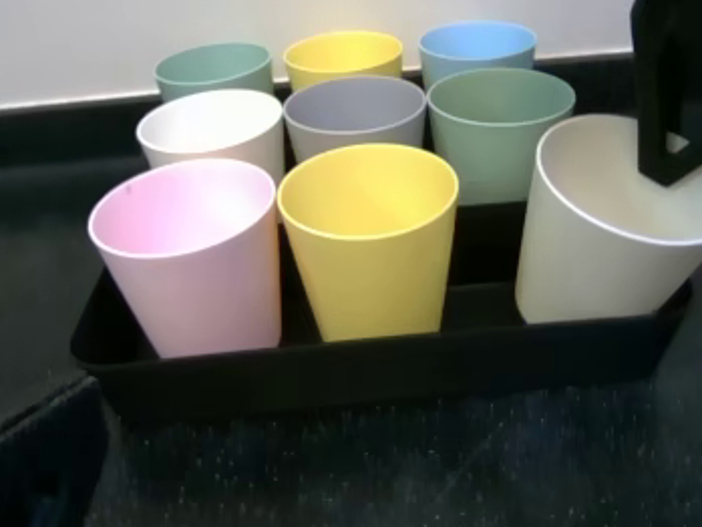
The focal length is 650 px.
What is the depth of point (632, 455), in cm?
26.9
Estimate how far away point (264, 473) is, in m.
0.273
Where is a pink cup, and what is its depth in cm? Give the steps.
Pixel: (186, 220)
Edges: (179, 164), (190, 355)
Size in the image = sqrt((190 - 179)^2 + (355 - 164)^2) = 191 px
Real size: about 9.1 cm
Depth = focal length * real size / size in the image = 650 * 9.1 / 191 = 31.0 cm
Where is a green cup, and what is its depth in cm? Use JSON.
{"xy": [495, 103], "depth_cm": 41.8}
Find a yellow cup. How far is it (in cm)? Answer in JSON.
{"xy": [369, 194], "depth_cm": 32.6}
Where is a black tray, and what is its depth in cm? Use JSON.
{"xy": [489, 353], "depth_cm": 28.6}
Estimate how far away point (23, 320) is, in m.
0.371
